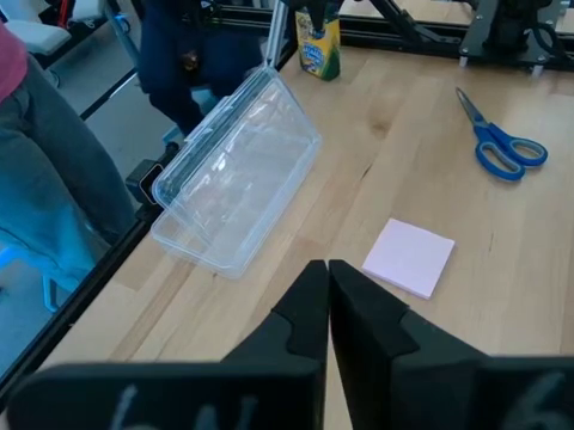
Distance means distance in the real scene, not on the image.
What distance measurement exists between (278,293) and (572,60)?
0.547 metres

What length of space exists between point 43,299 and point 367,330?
5.426 feet

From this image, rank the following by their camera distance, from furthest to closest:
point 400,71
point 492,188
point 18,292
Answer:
point 18,292 > point 400,71 > point 492,188

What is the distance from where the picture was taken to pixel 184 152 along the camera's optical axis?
0.370 meters

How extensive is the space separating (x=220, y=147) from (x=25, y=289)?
1.448 metres

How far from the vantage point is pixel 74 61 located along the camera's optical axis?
2686 millimetres

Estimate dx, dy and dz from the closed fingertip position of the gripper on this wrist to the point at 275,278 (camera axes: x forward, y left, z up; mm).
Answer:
(334, 25, -54)

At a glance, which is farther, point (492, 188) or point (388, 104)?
point (388, 104)

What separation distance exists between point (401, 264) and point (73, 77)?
2.780m

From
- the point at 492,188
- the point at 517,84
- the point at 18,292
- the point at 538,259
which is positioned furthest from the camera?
the point at 18,292

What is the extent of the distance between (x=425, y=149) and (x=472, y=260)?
6.95 inches

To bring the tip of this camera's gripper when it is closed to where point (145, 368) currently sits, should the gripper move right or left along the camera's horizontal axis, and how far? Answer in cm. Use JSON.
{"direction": "left", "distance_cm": 2.6}

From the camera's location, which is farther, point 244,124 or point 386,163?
point 386,163

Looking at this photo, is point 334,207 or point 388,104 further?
point 388,104

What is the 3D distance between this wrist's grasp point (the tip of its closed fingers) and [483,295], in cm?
34.0

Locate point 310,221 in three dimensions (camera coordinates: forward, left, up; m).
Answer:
(0.483, -0.029, -0.008)

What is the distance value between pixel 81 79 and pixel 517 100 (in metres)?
2.667

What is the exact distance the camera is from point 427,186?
1.584ft

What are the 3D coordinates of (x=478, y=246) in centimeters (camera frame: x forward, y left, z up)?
(42.1, -21.1, -3.5)

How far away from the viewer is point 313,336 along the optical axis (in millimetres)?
65

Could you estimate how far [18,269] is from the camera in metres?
1.548

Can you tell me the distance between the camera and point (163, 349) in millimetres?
414

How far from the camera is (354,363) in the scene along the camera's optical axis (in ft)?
0.273

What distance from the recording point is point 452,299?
15.40 inches

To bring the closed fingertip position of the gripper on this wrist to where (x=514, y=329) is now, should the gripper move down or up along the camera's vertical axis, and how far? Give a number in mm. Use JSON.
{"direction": "down", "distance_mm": 90}

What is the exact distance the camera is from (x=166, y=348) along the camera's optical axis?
414 mm

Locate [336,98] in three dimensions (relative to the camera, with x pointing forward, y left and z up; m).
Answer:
(0.624, -0.080, 0.187)
